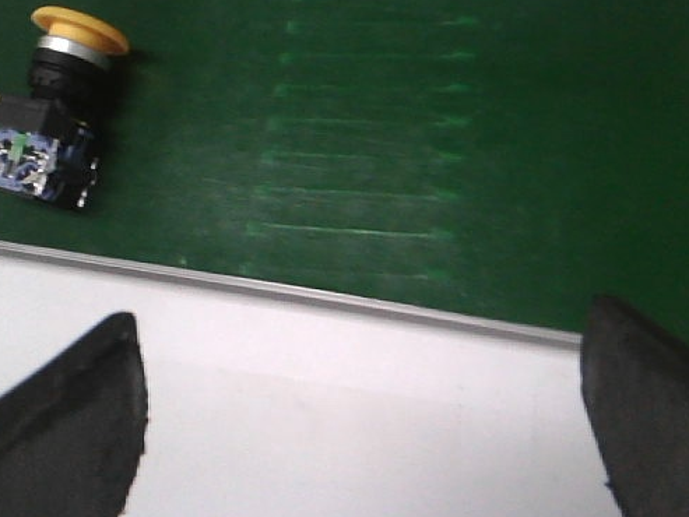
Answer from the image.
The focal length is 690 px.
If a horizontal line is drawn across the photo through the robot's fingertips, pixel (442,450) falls below it.
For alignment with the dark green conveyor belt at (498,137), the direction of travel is right.
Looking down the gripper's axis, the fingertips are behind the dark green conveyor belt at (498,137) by 15.2 cm.
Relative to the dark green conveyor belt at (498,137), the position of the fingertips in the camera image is lower.
